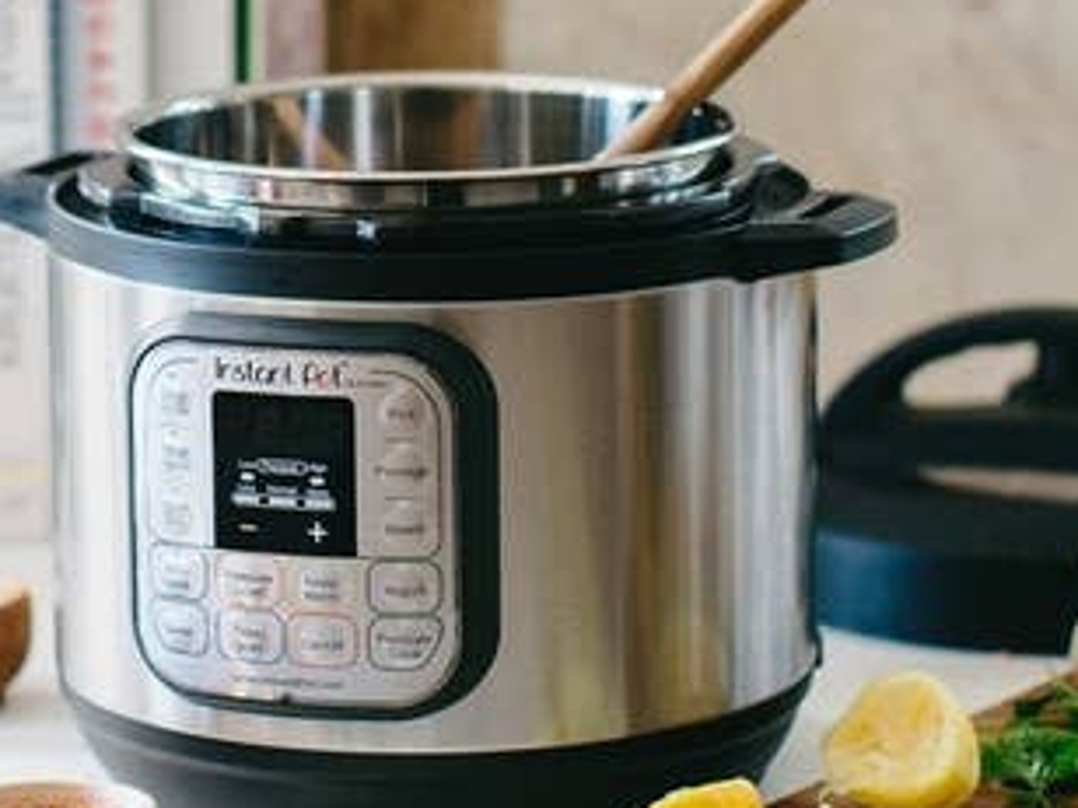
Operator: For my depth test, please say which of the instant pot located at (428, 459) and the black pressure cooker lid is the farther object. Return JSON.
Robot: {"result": "black pressure cooker lid"}
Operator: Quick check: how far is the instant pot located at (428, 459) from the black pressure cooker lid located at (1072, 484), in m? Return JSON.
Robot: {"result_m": 0.6}
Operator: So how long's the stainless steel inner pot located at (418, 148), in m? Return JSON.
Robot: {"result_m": 0.2}
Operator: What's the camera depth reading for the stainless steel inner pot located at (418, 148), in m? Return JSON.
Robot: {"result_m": 2.2}
